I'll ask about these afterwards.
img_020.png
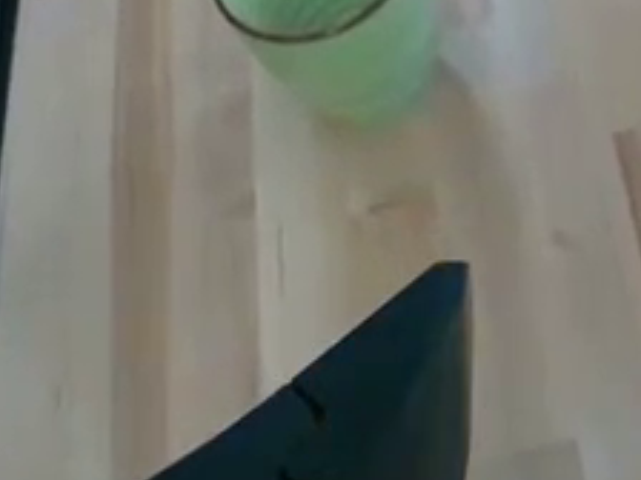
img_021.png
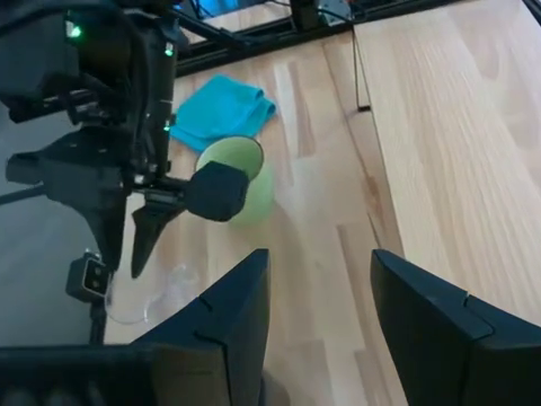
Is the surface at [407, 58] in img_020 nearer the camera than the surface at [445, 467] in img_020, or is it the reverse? Between the surface at [407, 58] in img_020 and the surface at [445, 467] in img_020, the one that comes first in depth is the surface at [445, 467] in img_020.
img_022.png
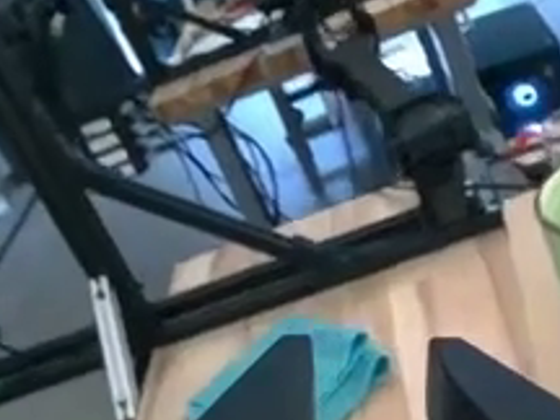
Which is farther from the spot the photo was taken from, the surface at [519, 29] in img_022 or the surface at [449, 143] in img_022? Of the two, the surface at [519, 29] in img_022 and the surface at [449, 143] in img_022, the farther is the surface at [519, 29] in img_022.
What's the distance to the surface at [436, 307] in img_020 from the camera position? The z-distance from the camera to the surface at [436, 307] in img_020 is 3.5 inches.
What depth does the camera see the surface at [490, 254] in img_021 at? Looking through the camera, the surface at [490, 254] in img_021 is about 10.5 inches away.
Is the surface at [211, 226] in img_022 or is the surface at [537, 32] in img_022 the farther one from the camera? Of the surface at [211, 226] in img_022 and the surface at [537, 32] in img_022, the camera is farther from the surface at [537, 32] in img_022.
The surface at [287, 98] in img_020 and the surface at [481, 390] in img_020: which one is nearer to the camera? Looking at the surface at [287, 98] in img_020 and the surface at [481, 390] in img_020, what sits nearer the lens is the surface at [481, 390] in img_020.
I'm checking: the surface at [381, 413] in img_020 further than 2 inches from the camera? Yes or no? Yes.
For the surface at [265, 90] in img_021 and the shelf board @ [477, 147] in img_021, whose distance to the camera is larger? From the camera's viewpoint, the farther of the surface at [265, 90] in img_021 and the shelf board @ [477, 147] in img_021 is the surface at [265, 90] in img_021.
